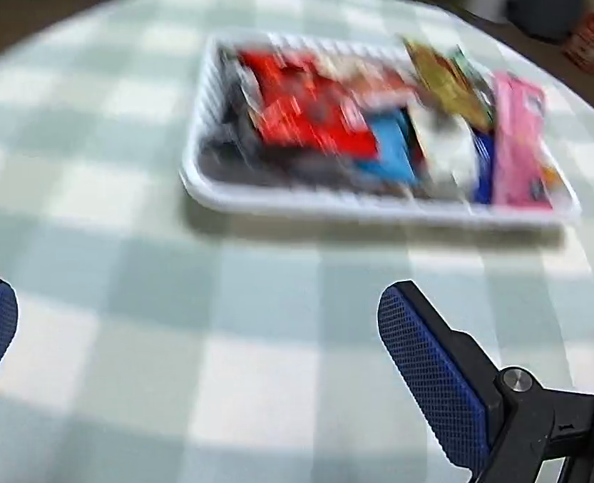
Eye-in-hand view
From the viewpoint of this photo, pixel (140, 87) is 32.3 centimetres away.
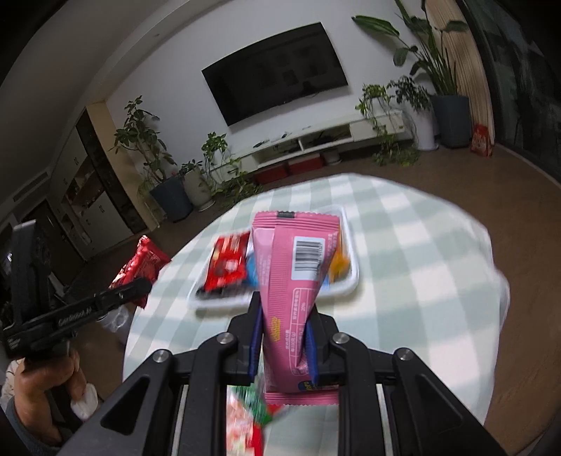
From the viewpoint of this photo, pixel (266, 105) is 184.9 centimetres away.
